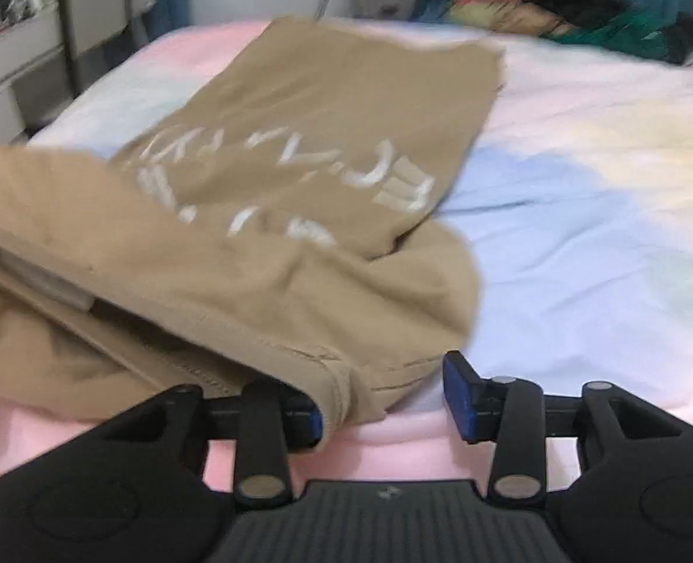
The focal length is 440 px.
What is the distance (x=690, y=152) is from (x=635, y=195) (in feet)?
0.482

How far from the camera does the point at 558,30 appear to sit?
3.255ft

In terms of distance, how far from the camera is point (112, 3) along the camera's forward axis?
112.7 centimetres

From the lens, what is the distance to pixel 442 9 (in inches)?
46.85

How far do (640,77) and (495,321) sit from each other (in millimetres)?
508

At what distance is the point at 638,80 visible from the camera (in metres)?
0.453

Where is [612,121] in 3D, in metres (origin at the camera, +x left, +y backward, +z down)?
(-0.280, -0.380, -0.170)

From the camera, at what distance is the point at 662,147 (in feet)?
1.132

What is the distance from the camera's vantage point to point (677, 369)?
0.629 feet

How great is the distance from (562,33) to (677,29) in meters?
0.743

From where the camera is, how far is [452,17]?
114.6 centimetres

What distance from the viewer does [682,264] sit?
0.802 ft

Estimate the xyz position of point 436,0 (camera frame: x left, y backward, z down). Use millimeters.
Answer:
(-272, -1181, -910)

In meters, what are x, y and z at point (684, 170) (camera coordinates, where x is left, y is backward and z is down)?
(-0.325, -0.319, -0.106)

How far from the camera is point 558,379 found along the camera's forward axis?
0.198 metres
